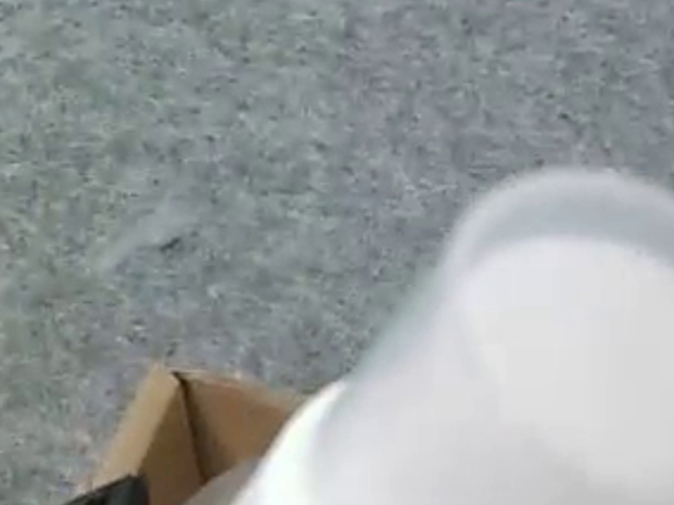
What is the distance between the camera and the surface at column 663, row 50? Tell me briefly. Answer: In camera coordinates, the surface at column 663, row 50 has a depth of 0.282 m.
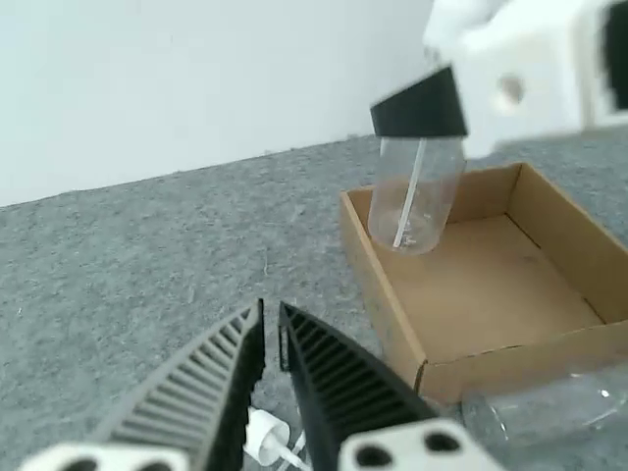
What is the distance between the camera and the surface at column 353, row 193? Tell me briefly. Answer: In camera coordinates, the surface at column 353, row 193 has a depth of 0.323 m.
